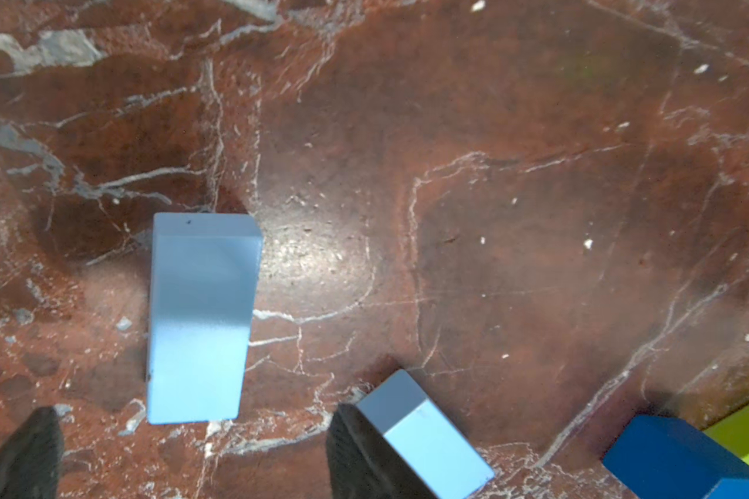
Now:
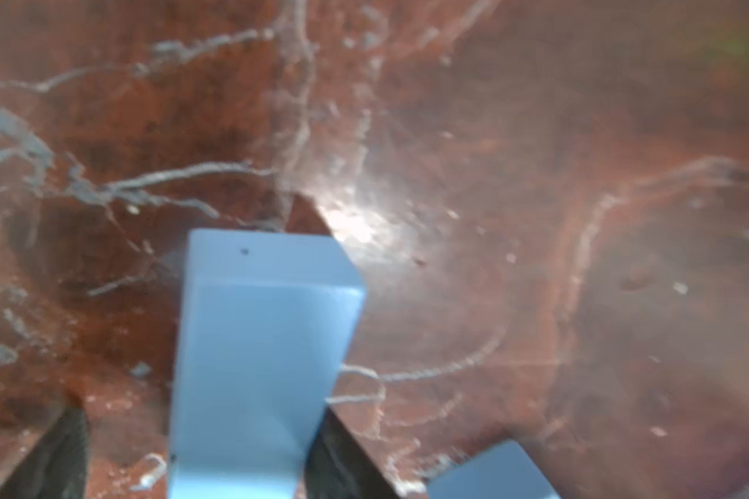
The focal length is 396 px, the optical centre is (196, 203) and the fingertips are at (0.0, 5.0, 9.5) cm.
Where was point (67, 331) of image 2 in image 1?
[70, 294]
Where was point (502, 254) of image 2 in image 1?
[360, 221]
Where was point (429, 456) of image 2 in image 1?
[344, 388]
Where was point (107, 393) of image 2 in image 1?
[99, 345]
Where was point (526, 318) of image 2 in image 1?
[387, 268]
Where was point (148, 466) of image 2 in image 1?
[132, 411]
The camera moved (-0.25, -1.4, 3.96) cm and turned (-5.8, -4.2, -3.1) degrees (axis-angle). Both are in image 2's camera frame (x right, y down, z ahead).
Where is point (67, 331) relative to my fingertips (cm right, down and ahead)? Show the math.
In image 1: (70, 294)
Lens distortion: small
Without the rotation = (70, 294) rotated by (5.8, 4.2, 3.1) degrees = (100, 245)
Disparity in y = 245 - 331 = -86 px
Pixels from centre = 245 - 203 = 42 px
Depth = (focal length * move down - pixels from centre * move ahead) / disparity = (396 * (-1.4) - 42 * 3.96) / (-86) = (-554.4 - 166.32) / (-86) = -720.72 / (-86) = 8.4 cm
Right of the camera ≈ -2.7 cm
Down from the camera ≈ 2.5 cm
From the fingertips = (right, down, depth) - fingertips = (-2.7, 2.5, 8.4) - (0.0, 5.0, 9.5) = (-2.7, -2.5, -1.1) cm
Would closing now pinch that exact spot? no
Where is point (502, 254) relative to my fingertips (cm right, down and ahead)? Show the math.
In image 1: (360, 221)
Lens distortion: small
Without the rotation = (360, 221) rotated by (5.8, 4.2, 3.1) degrees = (395, 191)
Disparity in x = 395 - 502 = -107 px
Pixels from centre = 395 - 196 = 199 px
Depth = (focal length * move right - pixels from centre * move ahead) / disparity = (396 * (-0.25) - 199 * 3.96) / (-107) = (-99 - 788.04) / (-107) = -887.04 / (-107) = 8.3 cm
Right of the camera = (x - centre x) * depth / focal length = (502 - 196) * 8.3 / 396 = 6.4 cm
Down from the camera = (y - centre y) * depth / focal length = (254 - 203) * 8.3 / 396 = 1.1 cm
From the fingertips = (right, down, depth) - fingertips = (6.4, 1.1, 8.3) - (0.0, 5.0, 9.5) = (6.4, -3.9, -1.2) cm
Would closing now pinch that exact spot? no
